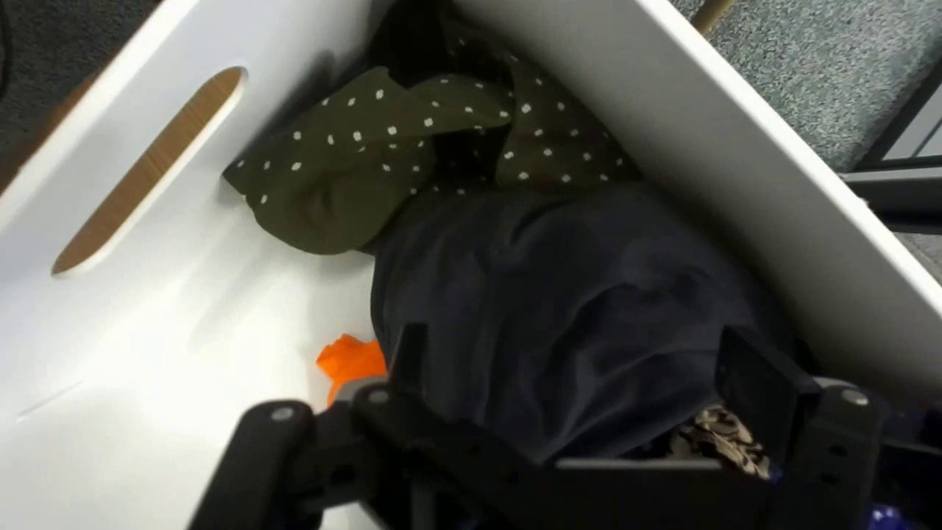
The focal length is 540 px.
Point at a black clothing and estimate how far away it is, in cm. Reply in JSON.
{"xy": [559, 294], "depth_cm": 22.2}
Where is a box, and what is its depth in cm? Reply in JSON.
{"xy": [780, 170], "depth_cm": 17.0}
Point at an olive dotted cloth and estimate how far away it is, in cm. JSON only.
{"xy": [413, 140], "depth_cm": 23.1}
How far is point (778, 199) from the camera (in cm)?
18.5
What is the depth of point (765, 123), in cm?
15.7
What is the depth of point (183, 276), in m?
0.297
